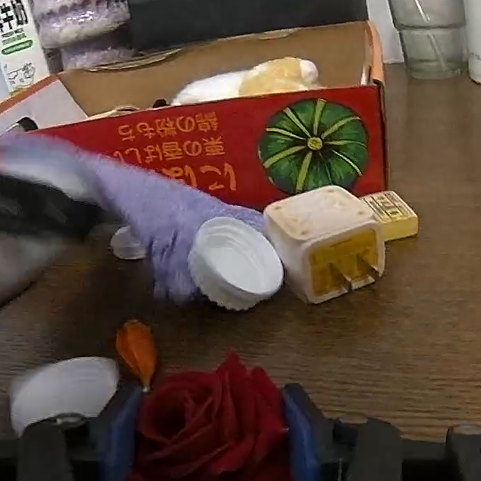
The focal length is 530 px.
> What is the 3D position of the white lid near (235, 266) relative to the camera, given as x, y, z in centimetres with axes x right, y down, z forward?
(0.9, -0.1, 21.3)
